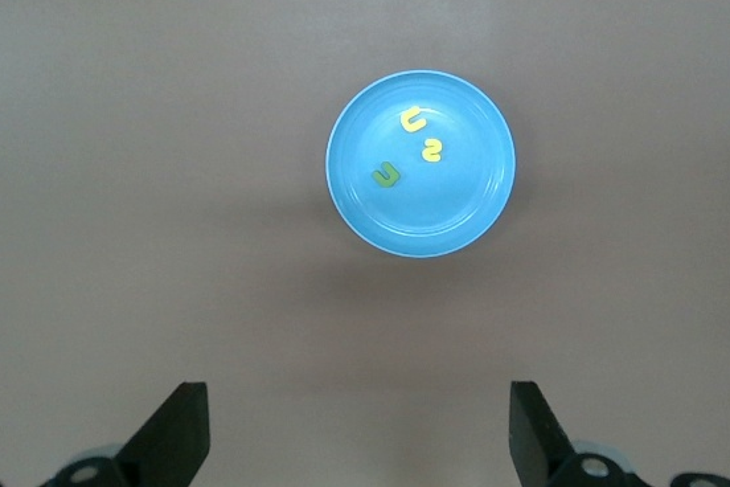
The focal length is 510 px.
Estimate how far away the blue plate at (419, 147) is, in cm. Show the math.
True size ≈ 19.5 cm
Edge pixels: (355, 229), (487, 97)
Size in the image = √((487 − 355)² + (229 − 97)²) = 187 px
Depth = focal length × true size / size in the image = 510 × 19.5 / 187 = 53.2 cm
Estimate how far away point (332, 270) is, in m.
0.584
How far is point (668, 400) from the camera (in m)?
0.615
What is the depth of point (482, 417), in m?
0.620
